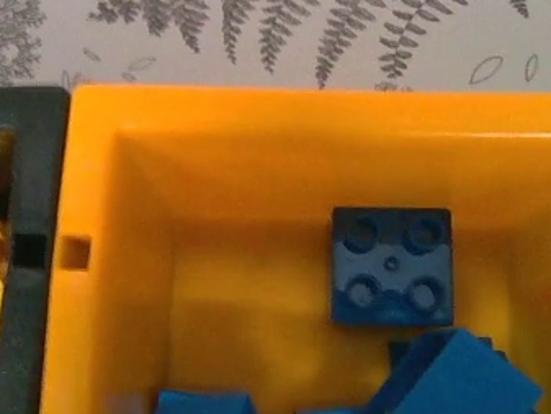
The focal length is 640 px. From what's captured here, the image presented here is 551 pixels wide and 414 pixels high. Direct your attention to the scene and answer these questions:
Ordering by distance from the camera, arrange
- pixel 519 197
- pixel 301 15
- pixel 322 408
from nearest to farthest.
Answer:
1. pixel 519 197
2. pixel 322 408
3. pixel 301 15

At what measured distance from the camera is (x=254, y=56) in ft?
0.698

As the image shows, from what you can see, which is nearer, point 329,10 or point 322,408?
point 322,408

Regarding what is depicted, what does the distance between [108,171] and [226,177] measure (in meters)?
0.036

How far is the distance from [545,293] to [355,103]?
3.06 inches

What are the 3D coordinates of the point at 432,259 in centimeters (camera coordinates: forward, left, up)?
(17.4, -4.1, -1.4)

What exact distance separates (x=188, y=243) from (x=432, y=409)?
0.084 meters

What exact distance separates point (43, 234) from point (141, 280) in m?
0.033

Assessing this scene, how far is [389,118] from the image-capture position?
0.126 m

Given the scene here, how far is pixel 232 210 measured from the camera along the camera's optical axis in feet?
0.597

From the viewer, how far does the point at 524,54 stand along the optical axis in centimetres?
21.2

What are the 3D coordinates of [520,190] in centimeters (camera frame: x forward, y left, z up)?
(15.5, -5.6, 0.4)

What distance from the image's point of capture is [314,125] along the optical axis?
4.95 inches

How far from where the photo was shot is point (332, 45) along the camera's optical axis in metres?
0.213

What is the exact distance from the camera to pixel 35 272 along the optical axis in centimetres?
11.9

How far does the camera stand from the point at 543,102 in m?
0.126

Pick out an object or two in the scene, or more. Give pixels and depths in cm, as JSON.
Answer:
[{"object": "yellow-orange bin", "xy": [218, 287], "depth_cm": 19.2}, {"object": "blue bricks", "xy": [445, 393], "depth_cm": 14.8}]

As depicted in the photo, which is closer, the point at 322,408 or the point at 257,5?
the point at 322,408
